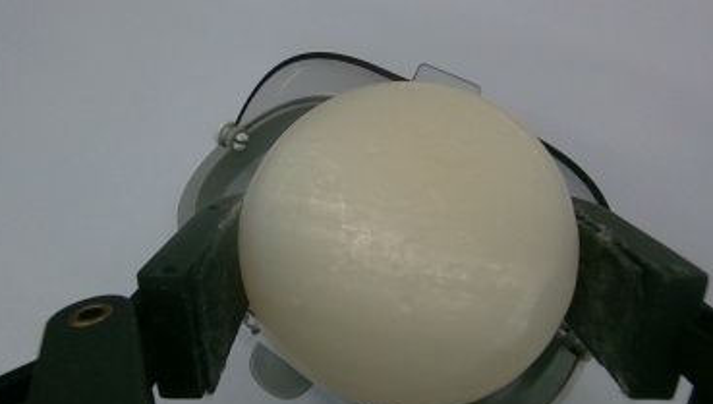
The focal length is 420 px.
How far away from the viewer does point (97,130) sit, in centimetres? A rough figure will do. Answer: About 23 centimetres.
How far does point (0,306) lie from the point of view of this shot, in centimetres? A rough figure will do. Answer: Point (0,306) sits about 20 centimetres away.
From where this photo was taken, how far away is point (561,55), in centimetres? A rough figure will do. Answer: Somewhere near 19 centimetres.
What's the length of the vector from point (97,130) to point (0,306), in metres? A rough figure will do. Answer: Just about 0.10 metres.
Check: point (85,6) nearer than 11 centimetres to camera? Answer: No
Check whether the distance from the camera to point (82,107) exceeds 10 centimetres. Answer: Yes
